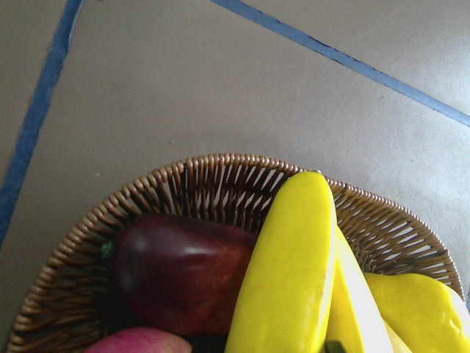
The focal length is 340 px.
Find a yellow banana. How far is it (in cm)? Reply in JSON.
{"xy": [284, 297], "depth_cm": 12.8}
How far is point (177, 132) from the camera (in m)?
0.229
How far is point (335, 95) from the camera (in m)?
0.276
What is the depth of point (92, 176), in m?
0.209
